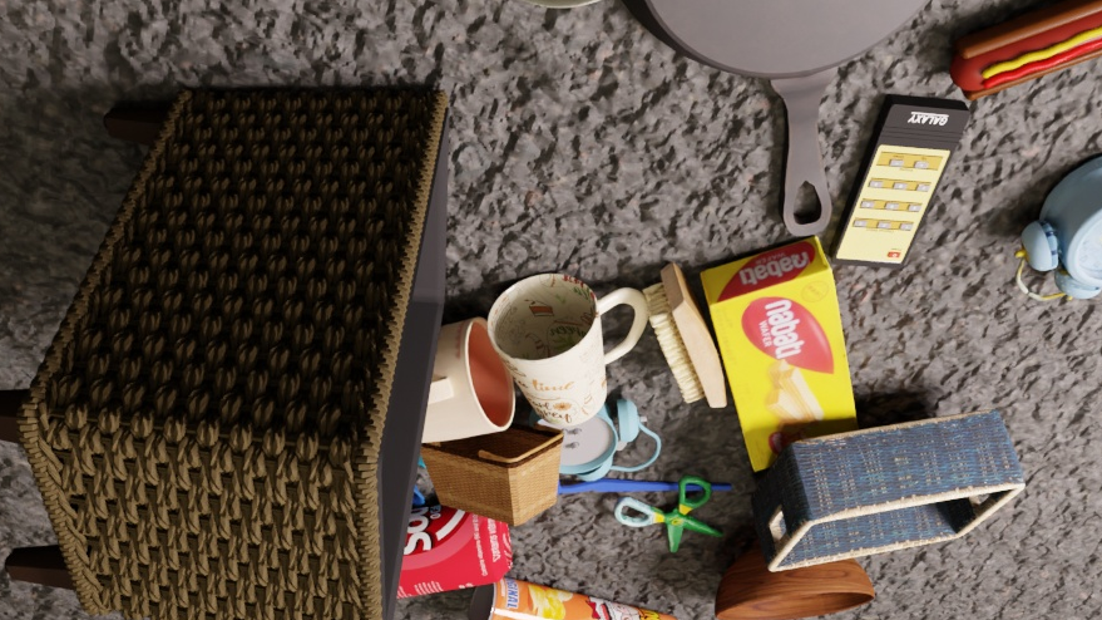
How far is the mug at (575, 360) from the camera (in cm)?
85.7
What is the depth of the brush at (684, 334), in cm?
86.7
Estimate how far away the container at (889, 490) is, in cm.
96.0
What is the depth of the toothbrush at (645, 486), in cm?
102.0
